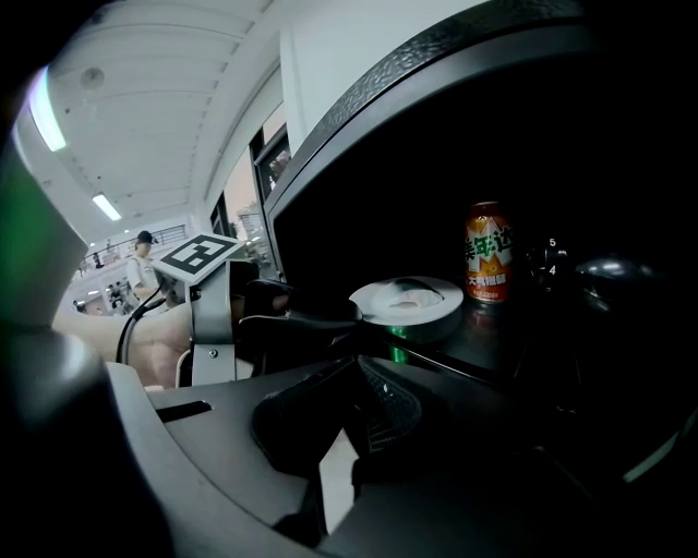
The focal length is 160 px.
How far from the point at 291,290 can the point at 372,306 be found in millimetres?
110

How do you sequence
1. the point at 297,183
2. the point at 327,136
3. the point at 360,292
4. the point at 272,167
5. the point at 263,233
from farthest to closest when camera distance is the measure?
the point at 263,233 > the point at 272,167 > the point at 360,292 > the point at 297,183 > the point at 327,136

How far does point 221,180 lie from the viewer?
5.756 ft

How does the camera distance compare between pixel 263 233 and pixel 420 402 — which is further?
pixel 263 233

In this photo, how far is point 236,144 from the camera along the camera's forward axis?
1.268 meters

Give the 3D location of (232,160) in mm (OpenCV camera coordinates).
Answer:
(-1451, -1367, 1407)

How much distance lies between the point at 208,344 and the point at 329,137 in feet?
0.477

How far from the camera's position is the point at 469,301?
18.9 centimetres

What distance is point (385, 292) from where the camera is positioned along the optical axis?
22.3cm

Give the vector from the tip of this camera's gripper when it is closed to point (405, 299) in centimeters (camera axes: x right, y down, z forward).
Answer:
(6.5, -2.7, 8.7)

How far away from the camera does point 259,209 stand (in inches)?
53.25

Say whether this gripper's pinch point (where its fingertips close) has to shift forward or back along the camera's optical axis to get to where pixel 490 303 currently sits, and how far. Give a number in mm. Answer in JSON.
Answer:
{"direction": "forward", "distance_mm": 54}

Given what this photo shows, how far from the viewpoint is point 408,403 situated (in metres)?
0.061

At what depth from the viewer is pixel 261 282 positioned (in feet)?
0.377

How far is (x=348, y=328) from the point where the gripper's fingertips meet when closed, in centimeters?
4.0

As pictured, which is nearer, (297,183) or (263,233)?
(297,183)

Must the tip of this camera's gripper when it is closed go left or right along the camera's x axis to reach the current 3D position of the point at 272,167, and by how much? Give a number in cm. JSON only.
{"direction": "left", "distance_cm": 72.4}

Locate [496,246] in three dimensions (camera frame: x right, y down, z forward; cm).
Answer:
(14.4, -3.2, 13.9)

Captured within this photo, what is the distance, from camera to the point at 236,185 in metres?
1.574

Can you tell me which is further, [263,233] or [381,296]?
[263,233]

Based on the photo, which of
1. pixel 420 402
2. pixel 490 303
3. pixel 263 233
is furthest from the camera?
pixel 263 233

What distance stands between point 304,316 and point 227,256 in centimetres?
7.4

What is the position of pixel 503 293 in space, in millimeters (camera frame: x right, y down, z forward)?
(162, 18, 148)

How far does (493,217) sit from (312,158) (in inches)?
6.87

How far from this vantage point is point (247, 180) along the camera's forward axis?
4.603 feet

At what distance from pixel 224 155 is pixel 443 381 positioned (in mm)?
2811
